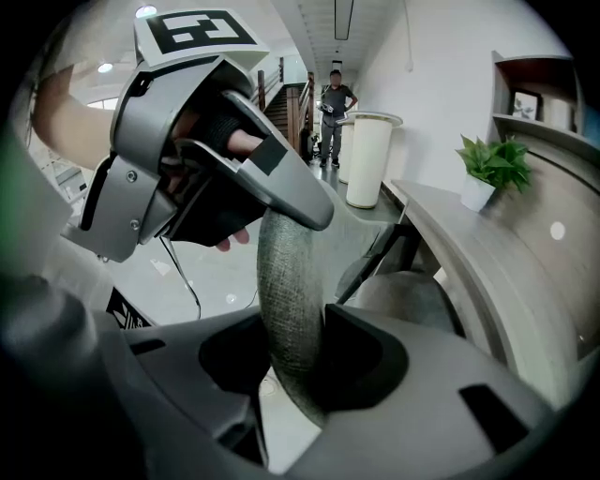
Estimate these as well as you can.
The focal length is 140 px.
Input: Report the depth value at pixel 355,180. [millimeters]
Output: 1103 mm.
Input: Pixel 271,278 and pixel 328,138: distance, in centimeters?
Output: ~295.8 cm
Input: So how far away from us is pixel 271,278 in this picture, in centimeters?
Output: I'd say 7.9 cm.
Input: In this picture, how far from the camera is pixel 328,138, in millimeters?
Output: 2333 mm.
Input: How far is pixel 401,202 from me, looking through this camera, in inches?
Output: Roughly 44.2 in from the viewpoint.
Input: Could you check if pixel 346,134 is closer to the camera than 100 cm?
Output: No.
